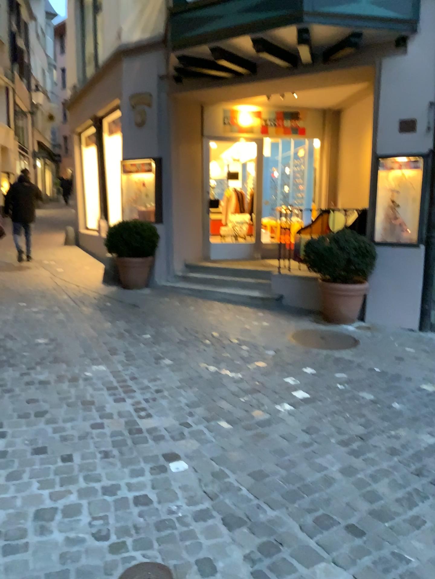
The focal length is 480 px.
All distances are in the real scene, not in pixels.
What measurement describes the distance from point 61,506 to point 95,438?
612 mm

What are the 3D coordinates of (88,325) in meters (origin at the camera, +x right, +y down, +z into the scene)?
(-1.31, 0.44, 4.90)

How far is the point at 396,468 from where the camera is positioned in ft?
8.10

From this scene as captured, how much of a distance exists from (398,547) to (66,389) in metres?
2.29

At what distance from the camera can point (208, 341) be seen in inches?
178

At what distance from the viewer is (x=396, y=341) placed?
4.75m

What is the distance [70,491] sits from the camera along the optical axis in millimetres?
2168

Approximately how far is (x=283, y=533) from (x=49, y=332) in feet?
10.9

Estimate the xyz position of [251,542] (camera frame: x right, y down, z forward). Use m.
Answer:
(0.14, 1.03, 1.89)

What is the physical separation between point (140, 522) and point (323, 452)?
1.10 meters

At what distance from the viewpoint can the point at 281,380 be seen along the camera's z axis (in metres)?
3.64

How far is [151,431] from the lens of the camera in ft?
9.07

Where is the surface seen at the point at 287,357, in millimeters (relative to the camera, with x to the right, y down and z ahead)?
(622, 650, 4180)

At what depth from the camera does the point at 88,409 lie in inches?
119

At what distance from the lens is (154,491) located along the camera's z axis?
219 cm

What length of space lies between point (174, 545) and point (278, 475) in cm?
69

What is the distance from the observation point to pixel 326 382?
11.9 ft
